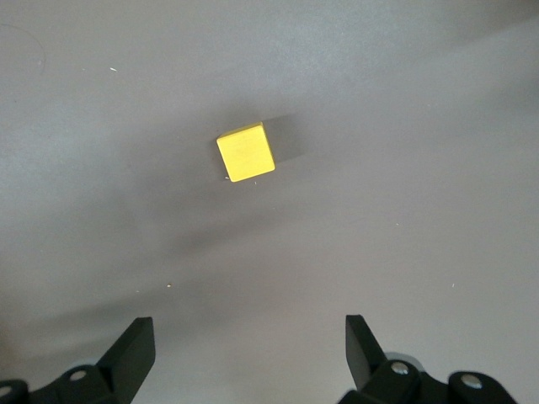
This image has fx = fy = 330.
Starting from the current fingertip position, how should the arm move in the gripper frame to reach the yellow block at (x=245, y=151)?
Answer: 1.5 cm to the left, 9.2 cm up and 19.2 cm forward from the fingertips.
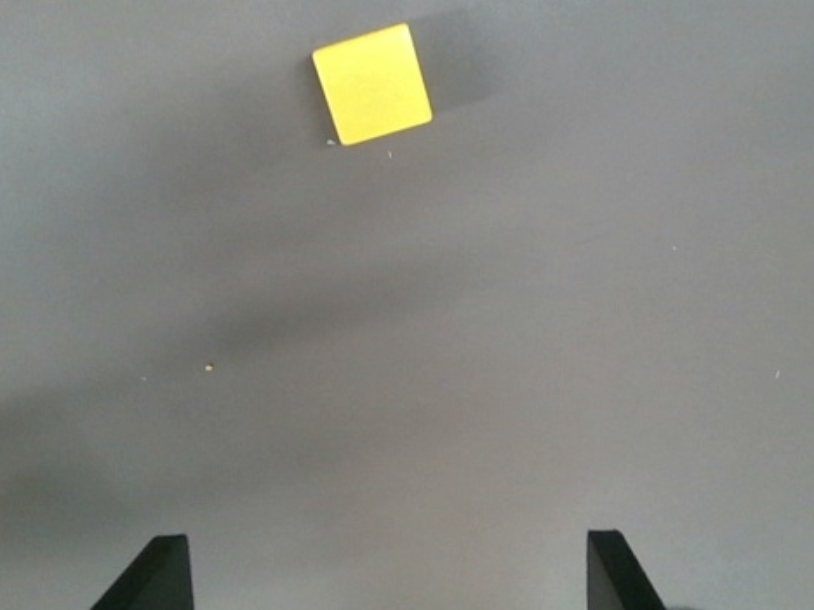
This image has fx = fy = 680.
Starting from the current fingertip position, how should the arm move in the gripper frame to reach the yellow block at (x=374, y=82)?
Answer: 1.7 cm to the left, 14.9 cm up and 19.7 cm forward from the fingertips.
